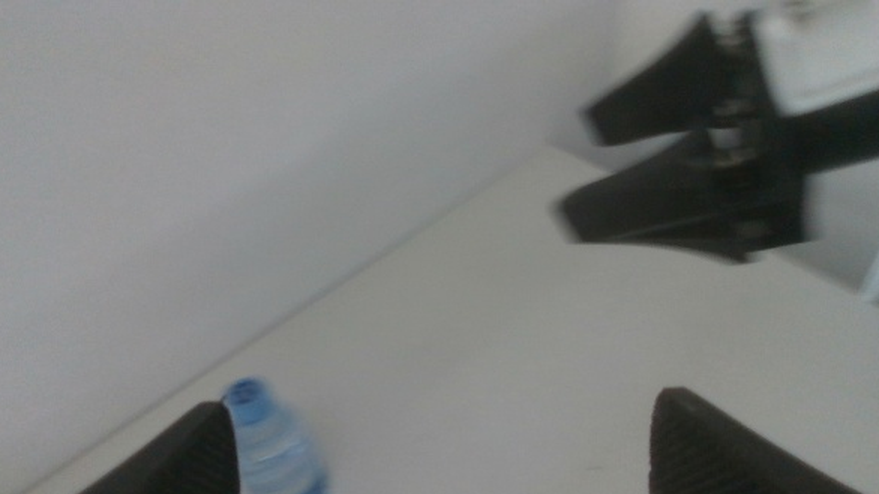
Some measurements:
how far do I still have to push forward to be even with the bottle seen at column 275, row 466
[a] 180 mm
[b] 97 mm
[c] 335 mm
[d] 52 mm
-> [c]
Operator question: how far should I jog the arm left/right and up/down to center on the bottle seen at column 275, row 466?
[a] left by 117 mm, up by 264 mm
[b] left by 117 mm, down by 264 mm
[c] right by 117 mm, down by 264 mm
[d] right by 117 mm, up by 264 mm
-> [b]
